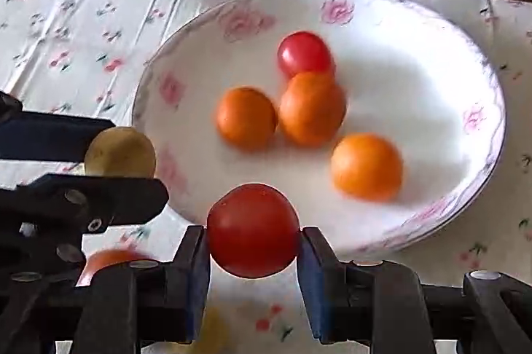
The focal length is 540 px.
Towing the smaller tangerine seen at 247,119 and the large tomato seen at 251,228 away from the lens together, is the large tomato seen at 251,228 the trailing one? Yes
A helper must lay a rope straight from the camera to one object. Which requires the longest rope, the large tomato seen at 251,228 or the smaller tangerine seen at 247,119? The smaller tangerine
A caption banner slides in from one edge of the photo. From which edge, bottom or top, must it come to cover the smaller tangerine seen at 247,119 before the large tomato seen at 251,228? Top
